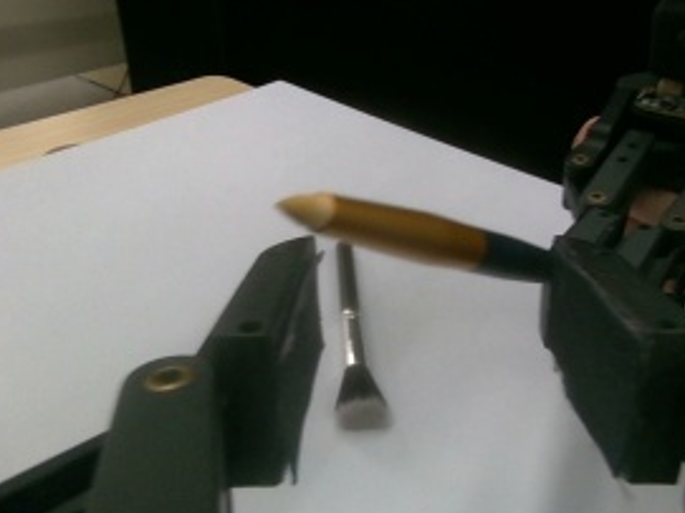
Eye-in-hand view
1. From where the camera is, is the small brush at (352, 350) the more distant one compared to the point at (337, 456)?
yes
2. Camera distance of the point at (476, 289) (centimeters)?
I'd say 36.9 centimeters.
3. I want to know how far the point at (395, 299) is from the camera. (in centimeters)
Its depth is about 35.2 centimeters.
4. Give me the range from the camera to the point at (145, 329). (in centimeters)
I'd say 30.8 centimeters.
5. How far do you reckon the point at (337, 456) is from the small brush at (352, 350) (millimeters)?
Roughly 61 millimeters in a straight line.
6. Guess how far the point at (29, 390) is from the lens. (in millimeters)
Its depth is about 270 millimeters.
